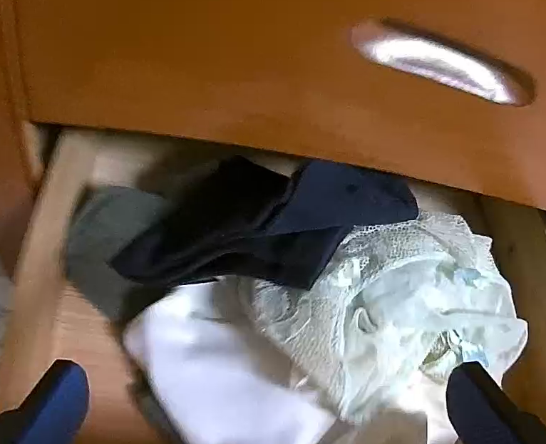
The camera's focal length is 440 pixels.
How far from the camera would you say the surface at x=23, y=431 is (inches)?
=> 2.8
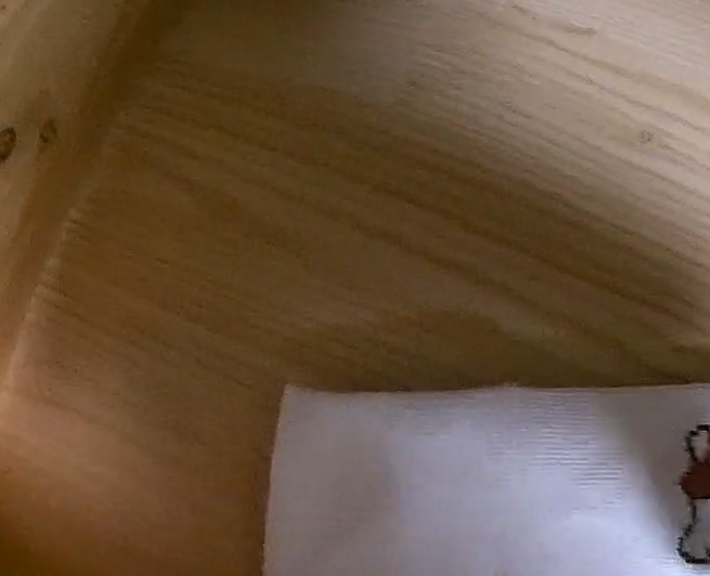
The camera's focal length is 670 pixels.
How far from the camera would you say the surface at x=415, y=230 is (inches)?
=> 5.8
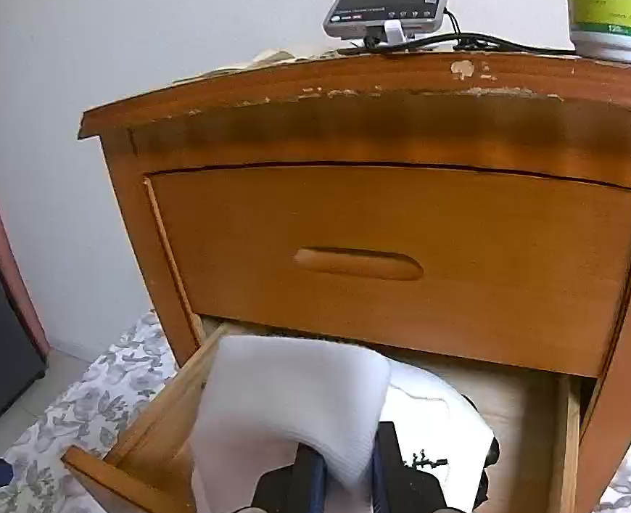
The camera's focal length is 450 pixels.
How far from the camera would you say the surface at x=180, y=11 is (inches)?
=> 27.8
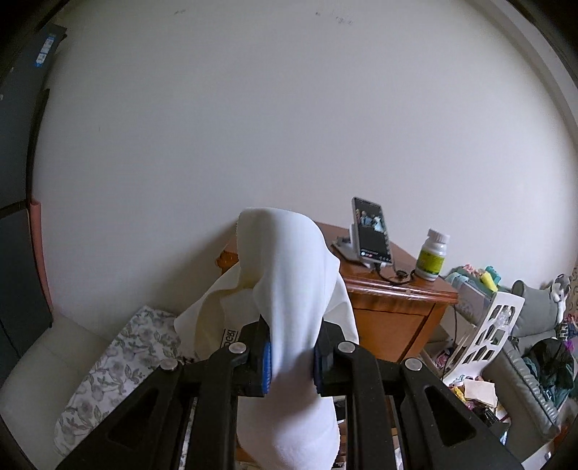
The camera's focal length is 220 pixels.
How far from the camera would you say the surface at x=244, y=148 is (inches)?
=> 25.2
